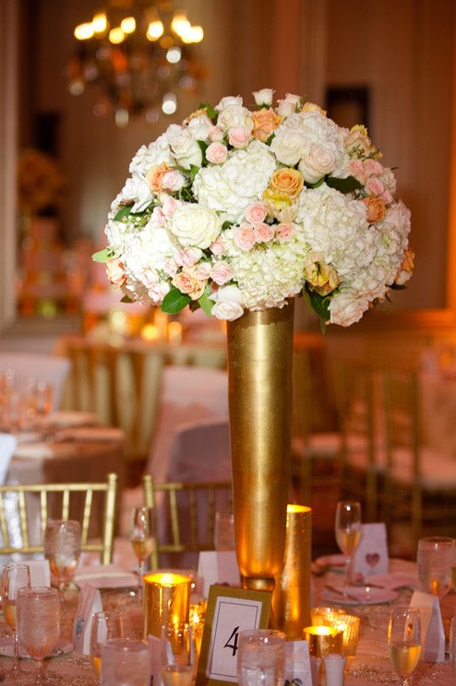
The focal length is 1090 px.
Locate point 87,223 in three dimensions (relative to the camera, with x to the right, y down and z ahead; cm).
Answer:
(-154, -130, 1195)

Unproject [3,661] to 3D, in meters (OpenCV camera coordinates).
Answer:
(-0.40, 0.57, 1.94)

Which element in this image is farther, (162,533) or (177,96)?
(177,96)

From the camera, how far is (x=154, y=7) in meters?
8.50

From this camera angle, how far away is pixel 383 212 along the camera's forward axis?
1.86 metres

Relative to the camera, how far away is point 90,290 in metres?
9.21

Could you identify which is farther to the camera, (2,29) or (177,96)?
(177,96)

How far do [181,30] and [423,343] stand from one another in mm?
3192

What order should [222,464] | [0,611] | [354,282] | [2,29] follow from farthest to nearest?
[2,29] → [222,464] → [0,611] → [354,282]

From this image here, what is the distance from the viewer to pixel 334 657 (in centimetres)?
181

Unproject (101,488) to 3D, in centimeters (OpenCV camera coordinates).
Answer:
(-33, 38, 284)

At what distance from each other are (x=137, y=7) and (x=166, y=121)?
6.66 feet

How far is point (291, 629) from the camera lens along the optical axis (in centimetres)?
193

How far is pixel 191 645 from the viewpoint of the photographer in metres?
1.71

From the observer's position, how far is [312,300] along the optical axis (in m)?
1.90

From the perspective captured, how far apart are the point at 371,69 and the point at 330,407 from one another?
10.3ft

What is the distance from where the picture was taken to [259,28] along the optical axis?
10.4m

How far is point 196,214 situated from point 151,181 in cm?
12

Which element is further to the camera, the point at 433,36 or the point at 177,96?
the point at 177,96

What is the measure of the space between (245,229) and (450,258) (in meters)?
7.48

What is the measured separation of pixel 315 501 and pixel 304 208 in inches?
210

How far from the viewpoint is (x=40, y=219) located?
11.7 m

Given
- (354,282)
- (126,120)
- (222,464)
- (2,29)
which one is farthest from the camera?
(126,120)
